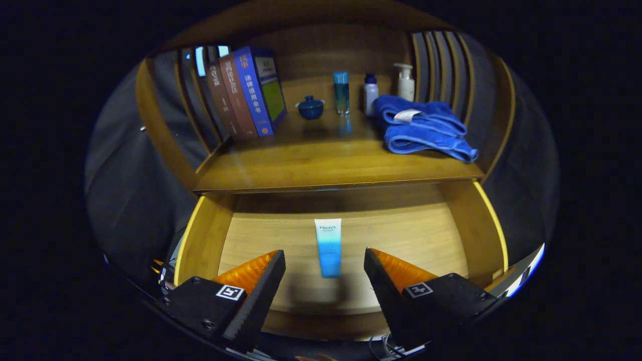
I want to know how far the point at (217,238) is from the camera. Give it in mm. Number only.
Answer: 265
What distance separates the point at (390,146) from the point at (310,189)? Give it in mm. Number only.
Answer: 147
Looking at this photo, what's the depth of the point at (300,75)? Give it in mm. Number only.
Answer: 365
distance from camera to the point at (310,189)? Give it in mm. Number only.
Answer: 215
